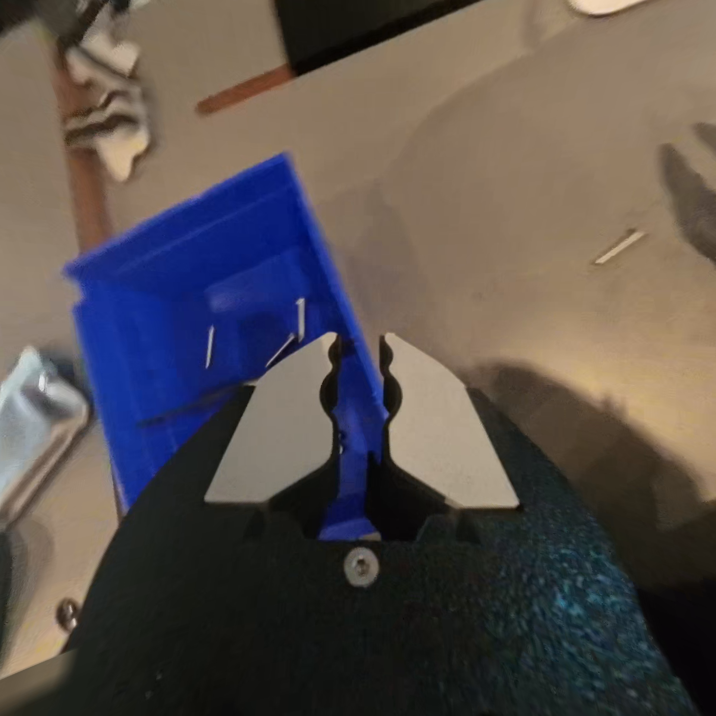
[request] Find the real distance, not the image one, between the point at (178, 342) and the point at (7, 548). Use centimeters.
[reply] That's roughly 29.4 cm.
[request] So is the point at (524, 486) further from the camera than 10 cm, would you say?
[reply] no
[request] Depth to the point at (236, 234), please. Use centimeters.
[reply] About 27.2 cm from the camera.
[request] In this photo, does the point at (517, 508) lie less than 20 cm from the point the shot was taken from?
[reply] yes
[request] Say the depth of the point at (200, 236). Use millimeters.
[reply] I'd say 260 mm.
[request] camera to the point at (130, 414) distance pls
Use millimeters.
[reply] 250 mm.
